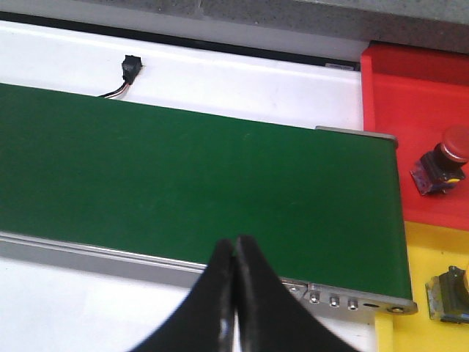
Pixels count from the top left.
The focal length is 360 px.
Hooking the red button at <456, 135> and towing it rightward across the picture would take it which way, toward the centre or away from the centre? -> away from the centre
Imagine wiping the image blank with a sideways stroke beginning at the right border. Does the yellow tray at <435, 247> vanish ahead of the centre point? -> yes
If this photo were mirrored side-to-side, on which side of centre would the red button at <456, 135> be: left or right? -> left
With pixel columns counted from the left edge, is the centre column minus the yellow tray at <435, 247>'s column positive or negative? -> negative
